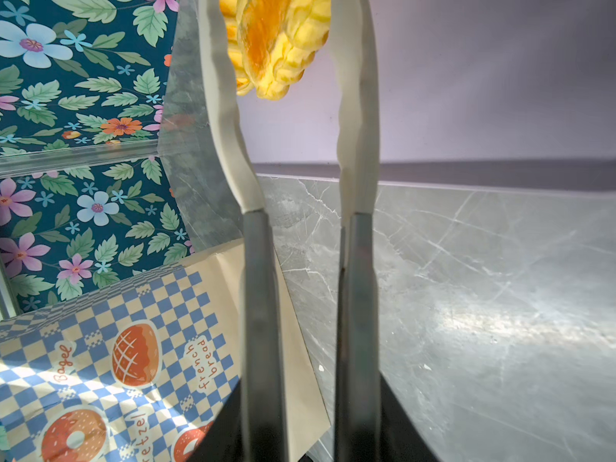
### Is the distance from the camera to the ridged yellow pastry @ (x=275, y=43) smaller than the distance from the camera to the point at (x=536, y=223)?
no

